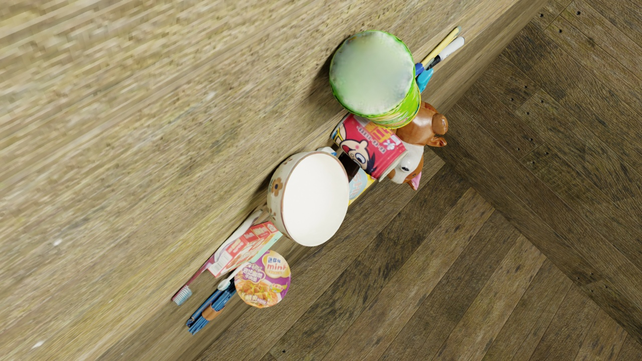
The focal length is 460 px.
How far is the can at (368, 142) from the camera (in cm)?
64.1
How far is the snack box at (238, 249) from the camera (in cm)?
72.5
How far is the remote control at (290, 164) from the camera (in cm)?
66.2
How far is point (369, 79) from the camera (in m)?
0.43
